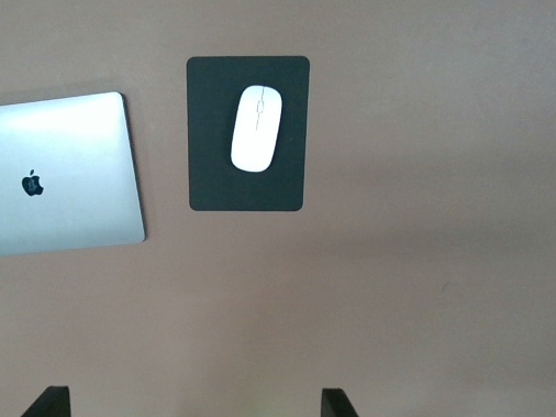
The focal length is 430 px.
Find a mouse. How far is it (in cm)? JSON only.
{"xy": [258, 114], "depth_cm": 56.1}
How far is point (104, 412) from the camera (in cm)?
73.6
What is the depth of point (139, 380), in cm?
71.5
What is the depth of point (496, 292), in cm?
65.1
